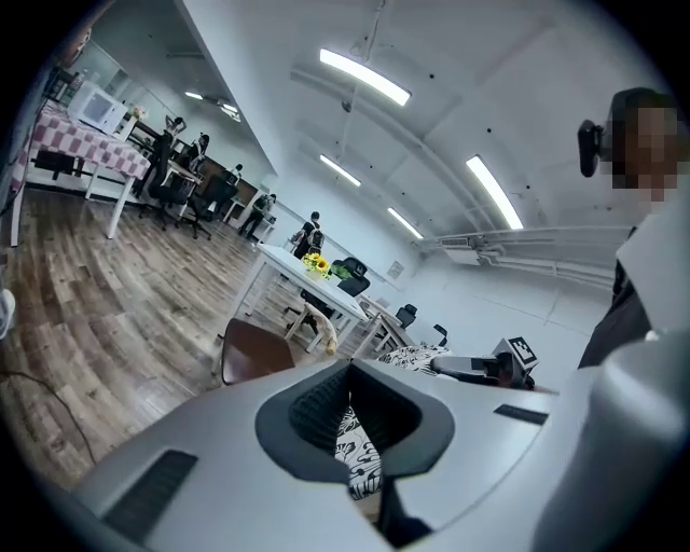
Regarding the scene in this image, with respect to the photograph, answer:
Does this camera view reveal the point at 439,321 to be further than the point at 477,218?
Yes

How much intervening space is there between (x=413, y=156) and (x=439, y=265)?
11.337 ft

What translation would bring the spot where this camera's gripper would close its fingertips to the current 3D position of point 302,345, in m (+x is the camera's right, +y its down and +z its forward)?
(-0.511, 0.683, 1.657)

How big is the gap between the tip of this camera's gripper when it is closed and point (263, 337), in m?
0.88

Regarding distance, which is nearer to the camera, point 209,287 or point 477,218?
point 209,287

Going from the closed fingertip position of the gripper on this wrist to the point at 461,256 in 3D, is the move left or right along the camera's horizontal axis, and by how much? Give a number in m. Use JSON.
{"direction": "right", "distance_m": 2.894}

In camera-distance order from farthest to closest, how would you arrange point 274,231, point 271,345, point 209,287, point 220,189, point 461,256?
point 274,231 → point 461,256 → point 220,189 → point 209,287 → point 271,345

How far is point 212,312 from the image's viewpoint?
1214 mm

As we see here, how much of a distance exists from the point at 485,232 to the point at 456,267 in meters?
1.88

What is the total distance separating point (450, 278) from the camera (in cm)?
418.2

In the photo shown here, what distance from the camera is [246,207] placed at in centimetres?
450.3

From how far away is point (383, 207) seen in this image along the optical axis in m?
4.95

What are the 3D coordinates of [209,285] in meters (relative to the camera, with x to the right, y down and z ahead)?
(-1.473, 0.045, 1.471)

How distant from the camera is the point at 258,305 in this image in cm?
185.9

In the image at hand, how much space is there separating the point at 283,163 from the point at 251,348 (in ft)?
18.49

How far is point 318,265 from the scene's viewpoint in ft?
3.75

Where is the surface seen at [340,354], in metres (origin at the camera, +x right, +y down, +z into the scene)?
(-0.090, 1.009, 2.151)

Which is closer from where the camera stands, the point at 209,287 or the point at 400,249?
the point at 209,287

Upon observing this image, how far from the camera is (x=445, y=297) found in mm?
3962

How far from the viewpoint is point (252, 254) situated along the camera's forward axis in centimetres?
342.9

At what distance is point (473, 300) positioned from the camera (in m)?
3.18

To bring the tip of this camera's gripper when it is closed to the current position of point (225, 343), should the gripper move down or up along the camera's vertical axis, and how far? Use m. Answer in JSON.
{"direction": "down", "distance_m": 0.217}

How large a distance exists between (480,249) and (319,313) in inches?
154.63

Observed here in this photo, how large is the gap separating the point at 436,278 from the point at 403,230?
1.86 metres

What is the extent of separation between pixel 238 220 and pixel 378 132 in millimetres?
4641

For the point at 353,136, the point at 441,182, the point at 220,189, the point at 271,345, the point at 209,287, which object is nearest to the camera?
the point at 271,345

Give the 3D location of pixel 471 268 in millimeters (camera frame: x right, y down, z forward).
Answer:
(3248, -312, 3675)
